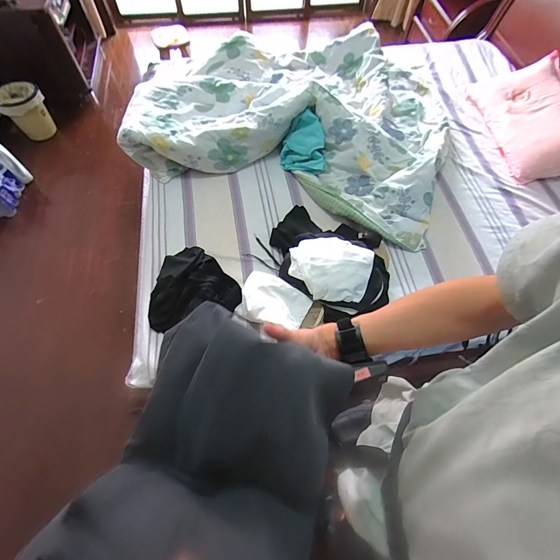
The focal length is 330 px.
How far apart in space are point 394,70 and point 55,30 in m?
1.907

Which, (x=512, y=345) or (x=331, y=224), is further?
(x=331, y=224)

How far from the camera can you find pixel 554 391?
0.795ft

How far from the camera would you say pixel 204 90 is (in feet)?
4.804

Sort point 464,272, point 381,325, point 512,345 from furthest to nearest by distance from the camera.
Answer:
point 464,272, point 381,325, point 512,345

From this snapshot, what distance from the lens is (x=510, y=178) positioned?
143.2cm

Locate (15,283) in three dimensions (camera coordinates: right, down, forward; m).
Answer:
(-1.405, 0.020, 1.729)

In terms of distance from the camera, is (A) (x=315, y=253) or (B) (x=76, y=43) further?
(B) (x=76, y=43)

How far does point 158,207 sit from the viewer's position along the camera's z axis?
1343mm

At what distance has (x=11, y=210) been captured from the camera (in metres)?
1.766

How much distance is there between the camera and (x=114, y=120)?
2.342 metres

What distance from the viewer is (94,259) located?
1.624 metres

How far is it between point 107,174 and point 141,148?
2.366ft

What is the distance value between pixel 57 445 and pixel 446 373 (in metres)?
1.577

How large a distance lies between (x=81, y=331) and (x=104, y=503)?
1.466 metres

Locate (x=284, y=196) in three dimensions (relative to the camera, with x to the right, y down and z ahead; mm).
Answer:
(18, -355, 1378)

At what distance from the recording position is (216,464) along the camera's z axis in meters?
0.376

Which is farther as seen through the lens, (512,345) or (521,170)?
(521,170)

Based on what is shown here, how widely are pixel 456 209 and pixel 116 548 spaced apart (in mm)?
1451

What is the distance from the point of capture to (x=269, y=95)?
150.0 cm

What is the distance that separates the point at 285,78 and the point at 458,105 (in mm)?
883

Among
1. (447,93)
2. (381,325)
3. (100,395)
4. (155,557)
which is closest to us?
(155,557)

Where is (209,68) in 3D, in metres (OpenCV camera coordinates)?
(-0.352, -1.051, 1.618)
